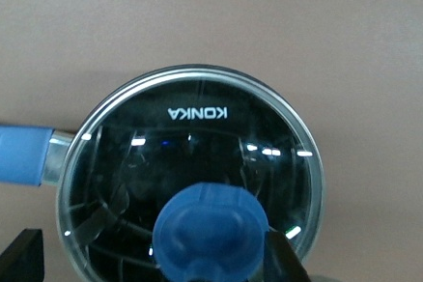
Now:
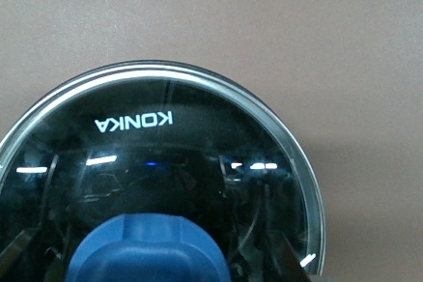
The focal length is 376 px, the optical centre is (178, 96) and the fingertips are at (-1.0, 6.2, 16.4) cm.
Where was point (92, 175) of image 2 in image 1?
[161, 150]
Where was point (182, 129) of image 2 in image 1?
[233, 122]
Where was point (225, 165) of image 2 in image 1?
[261, 151]
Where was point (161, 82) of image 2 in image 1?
[220, 84]
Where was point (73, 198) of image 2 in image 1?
[145, 165]
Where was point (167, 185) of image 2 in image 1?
[217, 162]
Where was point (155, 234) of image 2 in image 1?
[222, 198]
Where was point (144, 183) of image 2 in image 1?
[200, 159]
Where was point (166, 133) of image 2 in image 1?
[221, 124]
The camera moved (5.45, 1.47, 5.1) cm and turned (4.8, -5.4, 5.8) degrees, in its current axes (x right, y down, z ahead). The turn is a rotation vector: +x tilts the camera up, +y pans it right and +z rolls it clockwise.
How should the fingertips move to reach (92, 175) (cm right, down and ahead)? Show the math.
Match in image 1: (161, 150)
Lens distortion: small
Without the rotation = (161, 150) rotated by (-4.8, 5.4, -5.8) degrees = (204, 182)
Disparity in x = 204 − 92 = 112 px
Pixels from centre = 204 − 178 = 26 px
Depth = (focal length × move right − pixels from centre × move ahead) / disparity = (376 × 5.45 − 26 × 5.1) / 112 = (2049.2 − 132.6) / 112 = 1916.6 / 112 = 17.1 cm
Right of the camera = (x − centre x) × depth / focal length = (92 − 178) × 17.1 / 376 = -3.9 cm
Down from the camera = (y − centre y) × depth / focal length = (175 − 96) × 17.1 / 376 = 3.6 cm
Offset = (right, down, depth) − fingertips = (-3.9, 3.6, 17.1) − (-1.0, 6.2, 16.4) = (-2.9, -2.6, 0.7) cm
Would closing now pinch that exact spot? no
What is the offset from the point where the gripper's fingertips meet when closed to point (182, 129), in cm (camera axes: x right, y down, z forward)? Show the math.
Match in image 1: (233, 122)
Lens distortion: small
Without the rotation = (233, 122) rotated by (-4.8, 5.4, -5.8) degrees = (274, 147)
Disparity in x = 274 − 182 = 92 px
Pixels from centre = 274 − 178 = 96 px
Depth = (focal length × move right − pixels from centre × move ahead) / disparity = (376 × 5.45 − 96 × 5.1) / 92 = (2049.2 − 489.6) / 92 = 1559.6 / 92 = 17.0 cm
Right of the camera = (x − centre x) × depth / focal length = (182 − 178) × 17.0 / 376 = 0.2 cm
Down from the camera = (y − centre y) × depth / focal length = (129 − 96) × 17.0 / 376 = 1.5 cm
Offset = (right, down, depth) − fingertips = (0.2, 1.5, 17.0) − (-1.0, 6.2, 16.4) = (1.2, -4.7, 0.6) cm
Would closing now pinch that exact spot? no
